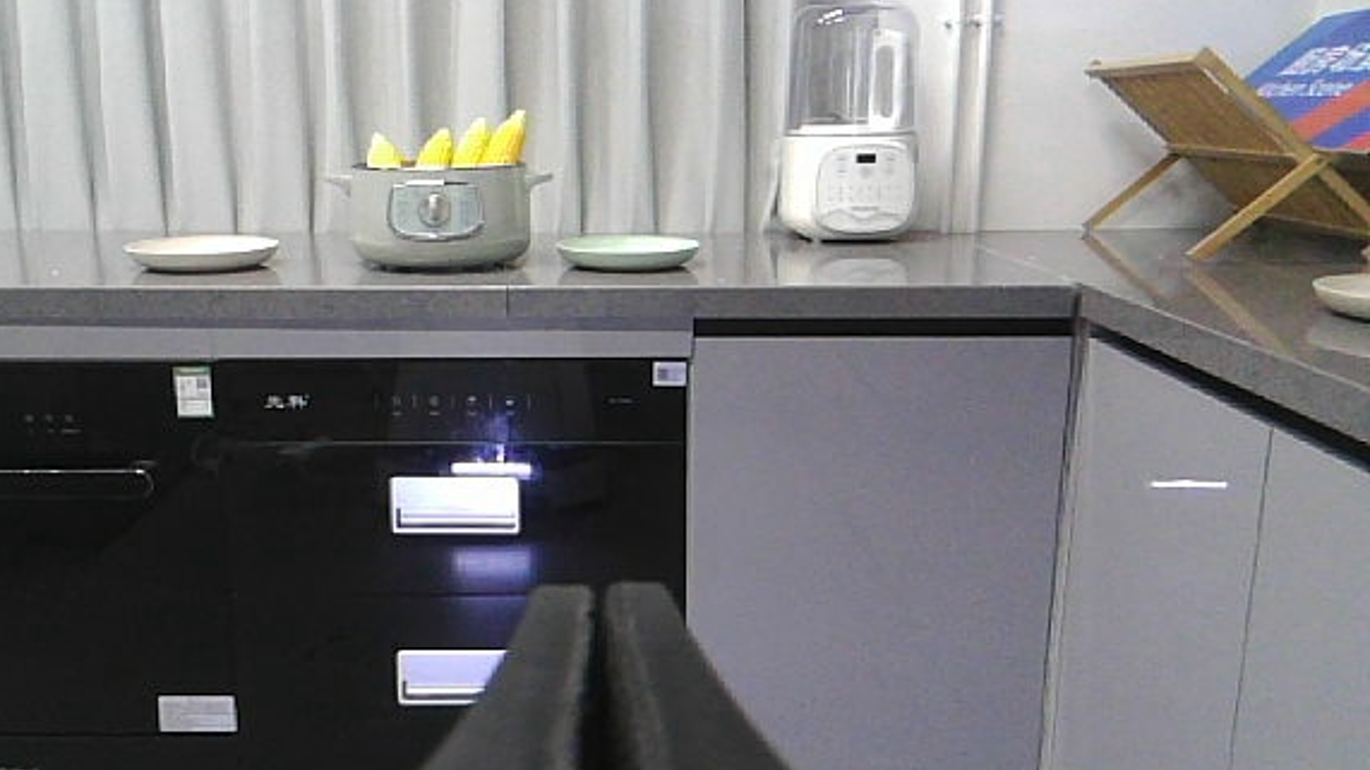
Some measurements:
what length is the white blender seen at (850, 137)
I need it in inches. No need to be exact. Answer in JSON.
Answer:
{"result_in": 15}
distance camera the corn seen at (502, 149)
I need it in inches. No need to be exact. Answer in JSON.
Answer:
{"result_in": 64}
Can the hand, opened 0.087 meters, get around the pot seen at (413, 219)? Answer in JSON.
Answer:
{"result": false}
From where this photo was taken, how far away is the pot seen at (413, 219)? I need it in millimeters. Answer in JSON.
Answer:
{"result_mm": 1520}
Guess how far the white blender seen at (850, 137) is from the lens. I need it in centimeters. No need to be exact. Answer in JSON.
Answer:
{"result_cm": 184}
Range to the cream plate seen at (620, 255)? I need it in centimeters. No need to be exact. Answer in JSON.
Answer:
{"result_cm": 155}
